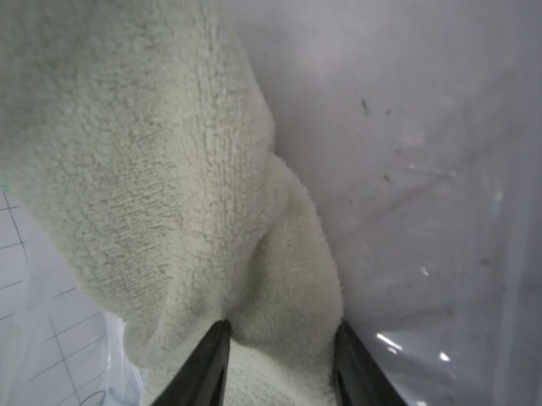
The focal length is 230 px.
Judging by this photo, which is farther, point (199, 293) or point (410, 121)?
point (199, 293)

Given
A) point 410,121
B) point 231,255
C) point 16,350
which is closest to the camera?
point 410,121

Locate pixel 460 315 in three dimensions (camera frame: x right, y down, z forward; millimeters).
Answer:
(57, 31, 65)

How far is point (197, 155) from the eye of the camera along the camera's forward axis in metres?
0.07

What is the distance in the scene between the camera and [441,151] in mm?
59

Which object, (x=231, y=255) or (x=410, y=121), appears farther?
(x=231, y=255)

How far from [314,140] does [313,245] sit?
37 millimetres

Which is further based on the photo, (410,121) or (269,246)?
(269,246)

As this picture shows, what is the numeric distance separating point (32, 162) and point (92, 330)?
0.78m

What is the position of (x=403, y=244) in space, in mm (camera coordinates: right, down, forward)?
(43, 13, 72)

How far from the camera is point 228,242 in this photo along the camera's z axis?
0.08 meters

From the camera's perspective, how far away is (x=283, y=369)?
93mm

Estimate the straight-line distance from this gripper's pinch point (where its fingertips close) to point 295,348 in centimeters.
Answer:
0.8

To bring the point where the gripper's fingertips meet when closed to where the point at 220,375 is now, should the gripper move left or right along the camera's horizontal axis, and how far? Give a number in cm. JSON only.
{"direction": "left", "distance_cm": 2.3}

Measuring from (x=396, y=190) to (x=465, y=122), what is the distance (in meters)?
0.02

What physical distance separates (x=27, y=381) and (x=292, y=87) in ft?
2.79

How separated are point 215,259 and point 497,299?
0.08m

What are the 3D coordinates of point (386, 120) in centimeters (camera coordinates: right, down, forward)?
(3.4, -2.3, 6.6)

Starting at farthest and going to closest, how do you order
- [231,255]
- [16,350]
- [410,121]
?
[16,350] > [231,255] > [410,121]

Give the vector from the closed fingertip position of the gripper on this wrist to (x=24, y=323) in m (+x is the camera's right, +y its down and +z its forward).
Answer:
(-0.585, 0.214, 0.468)

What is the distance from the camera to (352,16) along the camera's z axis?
6.5cm

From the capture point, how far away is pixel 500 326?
59mm

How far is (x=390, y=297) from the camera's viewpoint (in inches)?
3.10

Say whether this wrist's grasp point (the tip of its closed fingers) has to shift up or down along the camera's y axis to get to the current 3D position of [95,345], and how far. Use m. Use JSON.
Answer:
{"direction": "down", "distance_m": 0.310}

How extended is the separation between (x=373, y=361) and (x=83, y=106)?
0.11 m

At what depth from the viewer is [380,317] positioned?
3.28 inches

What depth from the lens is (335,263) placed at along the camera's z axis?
0.300 feet
